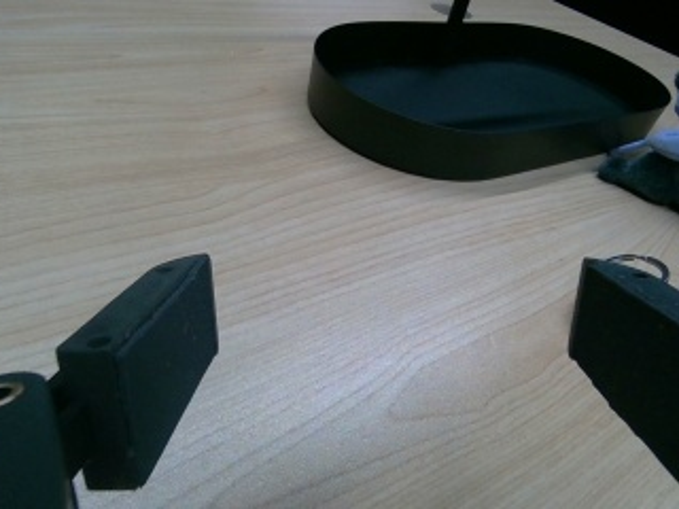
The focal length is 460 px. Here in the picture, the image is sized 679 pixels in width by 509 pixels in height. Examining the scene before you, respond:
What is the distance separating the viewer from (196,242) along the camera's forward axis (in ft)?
0.621

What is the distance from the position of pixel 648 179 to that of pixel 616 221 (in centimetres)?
4.7

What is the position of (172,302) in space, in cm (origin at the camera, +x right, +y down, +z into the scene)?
(-2.8, 0.8, 7.9)

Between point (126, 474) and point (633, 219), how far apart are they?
0.926 feet

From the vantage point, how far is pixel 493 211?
24.2 cm

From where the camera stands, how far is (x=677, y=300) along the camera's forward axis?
0.075 metres

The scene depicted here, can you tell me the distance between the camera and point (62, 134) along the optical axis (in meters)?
0.229

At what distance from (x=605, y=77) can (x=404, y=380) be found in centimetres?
37.3

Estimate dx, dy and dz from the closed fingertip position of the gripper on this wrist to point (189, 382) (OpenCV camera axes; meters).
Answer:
(-0.040, 0.017, -0.026)

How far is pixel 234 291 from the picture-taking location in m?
0.174

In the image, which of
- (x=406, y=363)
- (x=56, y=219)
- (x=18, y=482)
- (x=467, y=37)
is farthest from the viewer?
(x=467, y=37)

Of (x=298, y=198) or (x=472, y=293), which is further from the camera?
(x=298, y=198)

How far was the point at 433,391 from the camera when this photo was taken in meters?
0.157

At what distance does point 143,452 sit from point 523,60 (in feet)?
1.473

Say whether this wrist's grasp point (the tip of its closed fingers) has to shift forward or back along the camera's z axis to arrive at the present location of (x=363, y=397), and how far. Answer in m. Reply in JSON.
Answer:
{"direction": "forward", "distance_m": 0.037}

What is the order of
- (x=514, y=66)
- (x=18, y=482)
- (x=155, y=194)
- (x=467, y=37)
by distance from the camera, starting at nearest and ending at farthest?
(x=18, y=482)
(x=155, y=194)
(x=467, y=37)
(x=514, y=66)

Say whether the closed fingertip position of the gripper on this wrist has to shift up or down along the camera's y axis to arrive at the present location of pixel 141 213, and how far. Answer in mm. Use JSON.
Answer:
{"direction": "up", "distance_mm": 25}

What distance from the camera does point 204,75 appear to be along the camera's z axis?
0.983 feet

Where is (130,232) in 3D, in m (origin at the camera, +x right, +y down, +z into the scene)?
(-0.085, -0.009, 0.188)

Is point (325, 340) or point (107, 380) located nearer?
point (107, 380)

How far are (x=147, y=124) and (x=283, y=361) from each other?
0.163 metres

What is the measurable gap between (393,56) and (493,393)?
0.913ft

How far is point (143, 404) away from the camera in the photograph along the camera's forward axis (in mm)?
70

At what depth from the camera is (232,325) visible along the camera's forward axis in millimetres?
163

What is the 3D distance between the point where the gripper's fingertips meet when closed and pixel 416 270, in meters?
0.088

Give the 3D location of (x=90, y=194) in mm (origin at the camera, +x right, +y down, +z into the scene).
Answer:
(-108, -26, 201)

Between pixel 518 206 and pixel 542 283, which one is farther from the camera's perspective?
pixel 518 206
